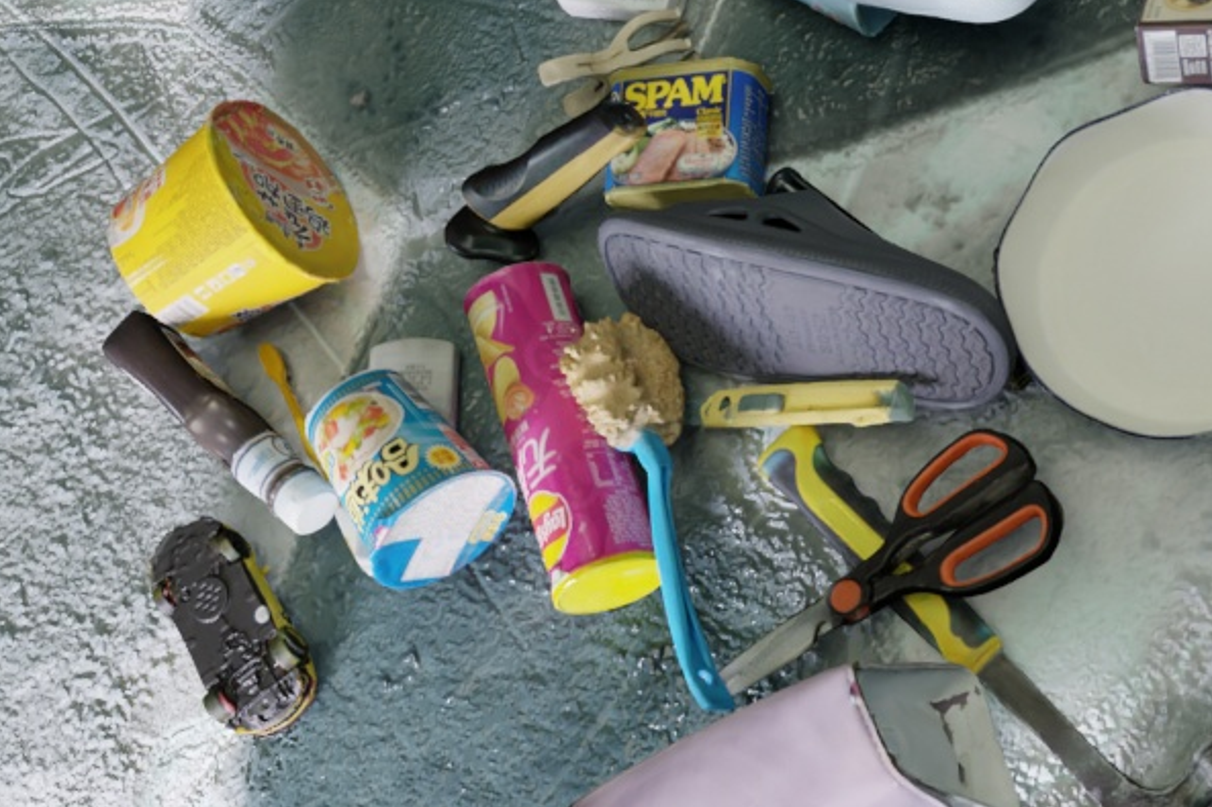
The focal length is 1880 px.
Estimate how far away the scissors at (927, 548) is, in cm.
103.9
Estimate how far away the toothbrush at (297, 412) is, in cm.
122.3
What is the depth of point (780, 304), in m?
1.056
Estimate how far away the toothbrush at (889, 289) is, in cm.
110.9
